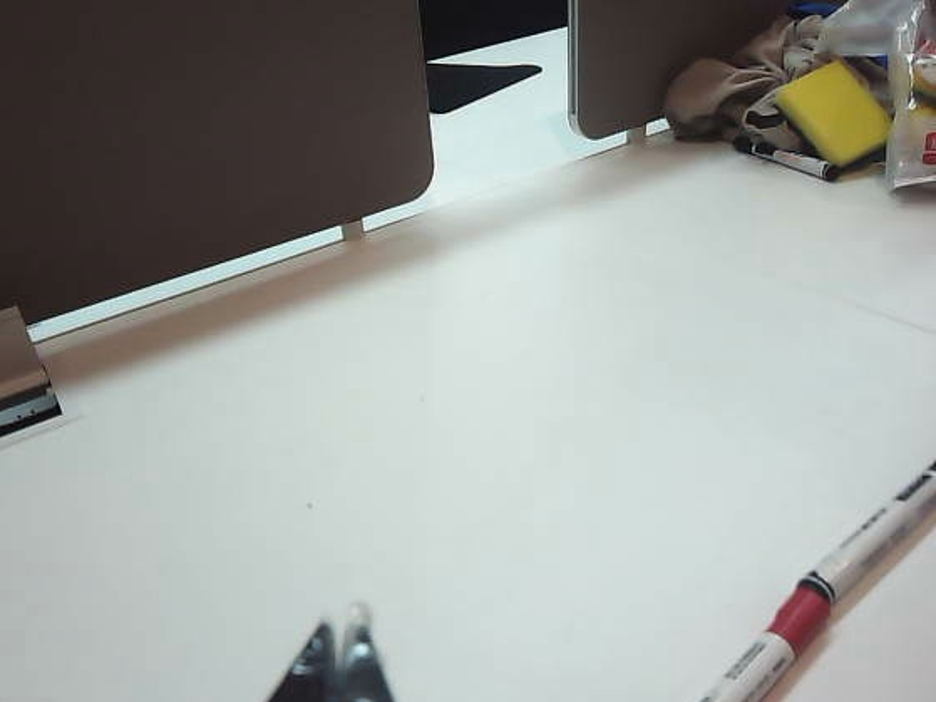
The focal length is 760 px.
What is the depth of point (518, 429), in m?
0.481
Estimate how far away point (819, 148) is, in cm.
78.4
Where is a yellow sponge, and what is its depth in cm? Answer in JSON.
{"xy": [826, 104], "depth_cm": 78.2}
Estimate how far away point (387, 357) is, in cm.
57.7
